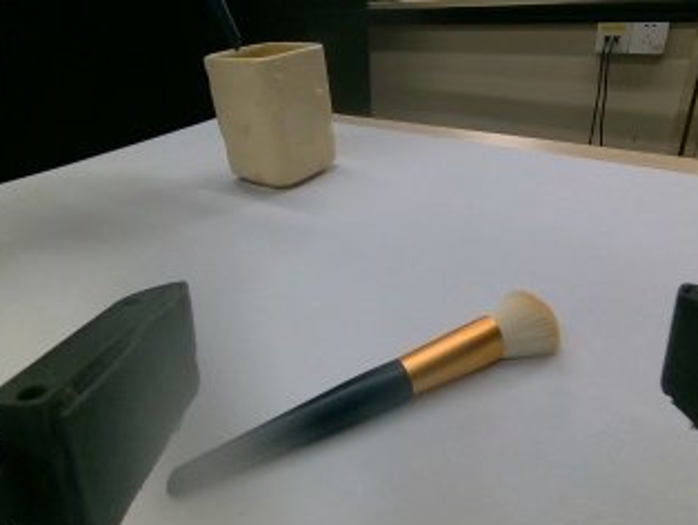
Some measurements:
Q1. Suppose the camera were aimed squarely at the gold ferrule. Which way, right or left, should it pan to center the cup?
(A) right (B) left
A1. (B)

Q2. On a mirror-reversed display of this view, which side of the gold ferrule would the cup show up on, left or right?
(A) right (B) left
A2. (A)

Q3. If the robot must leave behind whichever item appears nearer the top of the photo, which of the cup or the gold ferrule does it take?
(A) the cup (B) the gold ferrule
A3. (B)

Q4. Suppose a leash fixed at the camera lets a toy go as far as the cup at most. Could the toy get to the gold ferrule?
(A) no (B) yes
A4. (B)

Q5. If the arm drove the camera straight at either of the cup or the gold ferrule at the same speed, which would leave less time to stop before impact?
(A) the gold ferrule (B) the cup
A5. (A)

